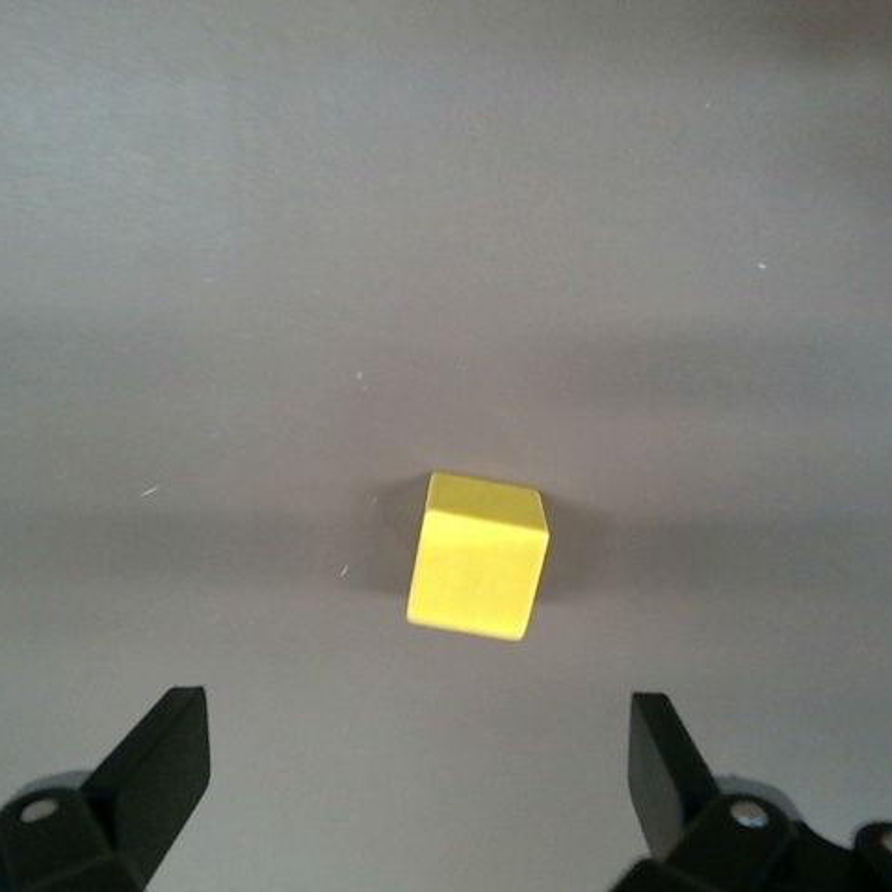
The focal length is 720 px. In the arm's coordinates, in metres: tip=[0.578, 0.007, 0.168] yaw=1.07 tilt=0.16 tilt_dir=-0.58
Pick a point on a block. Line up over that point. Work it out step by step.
Block: at (478, 554)
Going straight down, the gripper lands at: (446, 519)
Error right in the image ≈ 0.013 m
Error up in the image ≈ -0.015 m
Image right, in the arm's axes = (cos(yaw), sin(yaw)) = (cos(1.07), sin(1.07)) = (0.480, 0.877)
Image up, in the arm's axes = (-sin(yaw), cos(yaw)) = (-0.877, 0.480)
Move = error right × image right + error up × image up = 0.013 × (0.480, 0.877) + (-0.015) × (-0.877, 0.480) = (0.019, 0.004) m
Target = tip + move = (0.578, 0.007) + (0.019, 0.004) = (0.597, 0.011) m
Distance to move = √(0.019² + 0.004²) = 0.019 m
Lined up before moving (within 0.02 m)? 0.019 < 0.02, so yes
